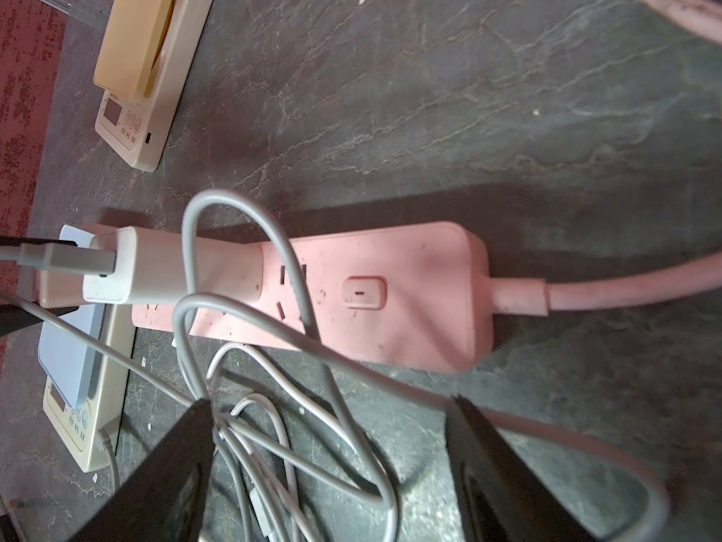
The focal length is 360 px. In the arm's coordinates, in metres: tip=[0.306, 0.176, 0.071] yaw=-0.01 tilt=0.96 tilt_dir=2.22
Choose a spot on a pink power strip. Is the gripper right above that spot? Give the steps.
Pink power strip: pixel (396, 284)
Spot straight below the gripper: (428, 390)
Error right in the image ≈ 0.005 m (measured parallel to the ground, though from here the point appears left of the landing spot)
Error up in the image ≈ 0.035 m
Image right, in the arm's axes = (cos(yaw), sin(yaw)) = (cos(-0.01), sin(-0.01)) = (1.000, -0.010)
Image up, in the arm's axes = (-sin(yaw), cos(yaw)) = (0.010, 1.000)
Move = error right · image right + error up · image up = 0.005 · (1.000, -0.010) + 0.035 · (0.010, 1.000) = (0.005, 0.035) m
New position = tip + move = (0.306, 0.176) + (0.005, 0.035) = (0.311, 0.211) m
Distance to move = √(0.005² + 0.035²) = 0.035 m
Lined up (within 0.02 m)? 0.035 ≥ 0.02, so no
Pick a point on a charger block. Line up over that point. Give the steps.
Charger block: pixel (76, 421)
Spot straight below the gripper: (428, 390)
Error right in the image ≈ -0.303 m
Error up in the image ≈ -0.057 m
Image right, in the arm's axes = (cos(yaw), sin(yaw)) = (cos(-0.01), sin(-0.01)) = (1.000, -0.010)
Image up, in the arm's axes = (-sin(yaw), cos(yaw)) = (0.010, 1.000)
Move = error right · image right + error up · image up = -0.303 · (1.000, -0.010) + (-0.057) · (0.010, 1.000) = (-0.304, -0.054) m
New position = tip + move = (0.306, 0.176) + (-0.304, -0.054) = (0.002, 0.122) m
Distance to move = √((-0.304)² + (-0.054)²) = 0.309 m
Lined up already (within 0.02 m)? 0.309 ≥ 0.02, so no
